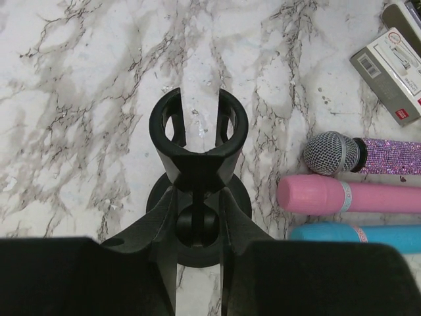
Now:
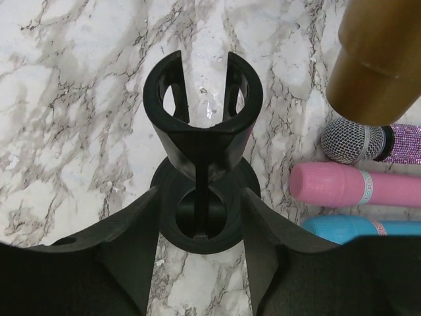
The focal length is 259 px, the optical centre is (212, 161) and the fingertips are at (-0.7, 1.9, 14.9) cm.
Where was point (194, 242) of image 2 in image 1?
[190, 255]
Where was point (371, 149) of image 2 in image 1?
[348, 162]
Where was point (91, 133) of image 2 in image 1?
[88, 153]
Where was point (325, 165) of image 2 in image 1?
[309, 177]
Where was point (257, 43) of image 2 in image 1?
[242, 69]
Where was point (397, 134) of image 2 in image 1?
[369, 147]
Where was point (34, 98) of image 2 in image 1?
[32, 121]
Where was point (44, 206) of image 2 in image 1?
[42, 226]
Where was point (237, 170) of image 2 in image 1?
[229, 186]
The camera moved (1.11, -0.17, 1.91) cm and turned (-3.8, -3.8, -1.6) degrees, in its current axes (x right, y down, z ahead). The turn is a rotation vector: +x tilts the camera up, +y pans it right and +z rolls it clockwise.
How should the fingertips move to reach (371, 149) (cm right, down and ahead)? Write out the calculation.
Same point in image 1: (348, 162)
Lens distortion: small
With the camera's turn undone = (348, 162) rotated by (3.8, 3.8, 1.6) degrees = (371, 149)
Shift in x = 371 − 371 = 0 px, too small to triangulate
Depth ≈ 24.2 cm
Right of the camera ≈ 15.1 cm
Down from the camera ≈ -1.1 cm
Offset = (right, down, depth) − fingertips = (15.1, -1.1, 24.2) − (-0.7, 1.9, 14.9) = (15.8, -3.0, 9.3) cm
If I closed now, would that point be between the fingertips? no
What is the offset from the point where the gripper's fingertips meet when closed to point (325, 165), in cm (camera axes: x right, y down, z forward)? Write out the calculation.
Same point in image 1: (309, 177)
Lens distortion: small
With the camera's turn undone = (309, 177) rotated by (3.8, 3.8, 1.6) degrees = (329, 163)
Shift in x = 329 − 325 = 4 px, too small to triangulate
Depth ≈ 24.6 cm
Right of the camera = (x − centre x) × depth / focal length = (325 − 212) × 24.6 / 259 = 10.7 cm
Down from the camera = (y − centre y) × depth / focal length = (165 − 161) × 24.6 / 259 = 0.4 cm
Offset = (right, down, depth) − fingertips = (10.7, 0.4, 24.6) − (-0.7, 1.9, 14.9) = (11.4, -1.5, 9.7) cm
If I closed now, would that point be between the fingertips? no
